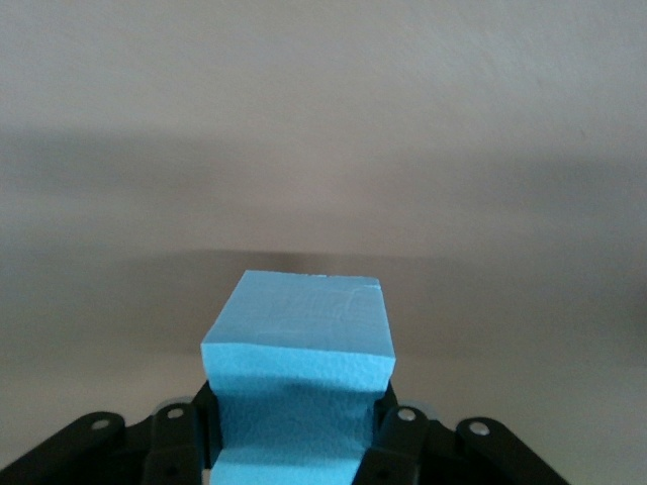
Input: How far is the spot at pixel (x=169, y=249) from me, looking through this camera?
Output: Approximately 22.2 cm.
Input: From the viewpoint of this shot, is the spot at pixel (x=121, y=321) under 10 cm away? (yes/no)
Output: No.
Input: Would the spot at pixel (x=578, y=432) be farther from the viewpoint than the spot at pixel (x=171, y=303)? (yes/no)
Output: Yes.
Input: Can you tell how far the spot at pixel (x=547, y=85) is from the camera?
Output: Maybe 20.7 cm.
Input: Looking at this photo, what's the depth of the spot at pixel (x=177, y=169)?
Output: Its depth is about 20.8 cm.
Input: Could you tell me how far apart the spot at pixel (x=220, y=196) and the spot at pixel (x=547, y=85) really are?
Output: ~18.5 cm
